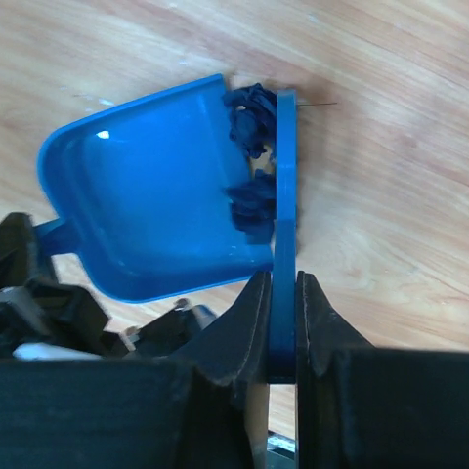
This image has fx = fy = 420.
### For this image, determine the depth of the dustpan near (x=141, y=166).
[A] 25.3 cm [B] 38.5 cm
[A]

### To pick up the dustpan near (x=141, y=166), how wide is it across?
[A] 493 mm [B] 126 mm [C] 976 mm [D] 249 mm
[B]

